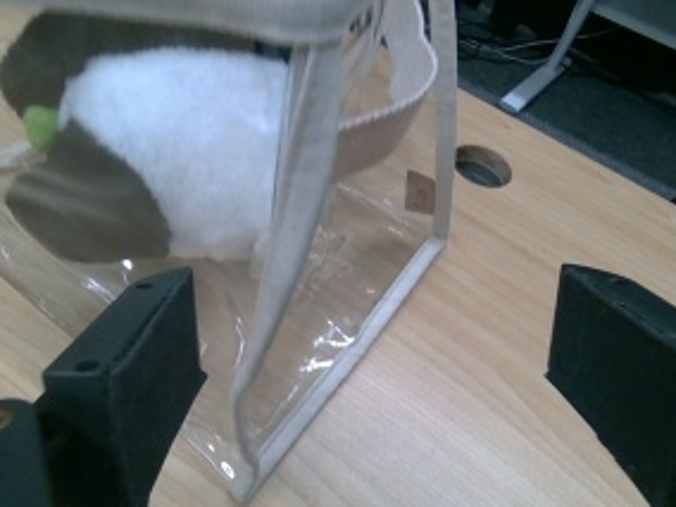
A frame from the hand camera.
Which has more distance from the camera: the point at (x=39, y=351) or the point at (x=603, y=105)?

The point at (x=603, y=105).

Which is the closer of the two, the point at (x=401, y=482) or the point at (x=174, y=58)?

The point at (x=174, y=58).

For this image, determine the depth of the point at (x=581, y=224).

Around 38.3 centimetres.

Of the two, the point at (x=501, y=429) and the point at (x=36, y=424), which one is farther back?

The point at (x=501, y=429).

